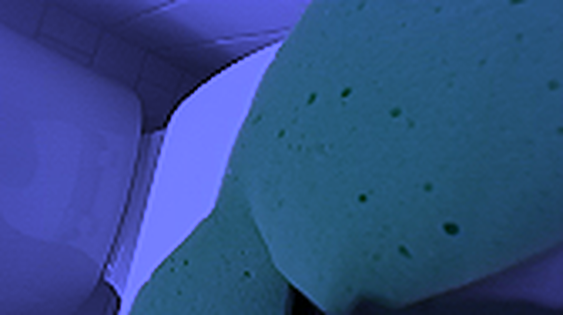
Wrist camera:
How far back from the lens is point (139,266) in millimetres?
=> ~303 mm
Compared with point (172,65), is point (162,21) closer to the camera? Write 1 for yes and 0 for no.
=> 1
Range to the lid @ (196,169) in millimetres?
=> ~293 mm
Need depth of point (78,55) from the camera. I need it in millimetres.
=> ~482 mm
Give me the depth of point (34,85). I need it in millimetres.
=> ~342 mm
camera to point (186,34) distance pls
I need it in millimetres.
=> ~406 mm
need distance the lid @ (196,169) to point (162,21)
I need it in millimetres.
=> ~227 mm
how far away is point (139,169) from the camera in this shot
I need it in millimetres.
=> ~421 mm
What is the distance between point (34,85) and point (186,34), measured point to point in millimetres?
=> ~192 mm
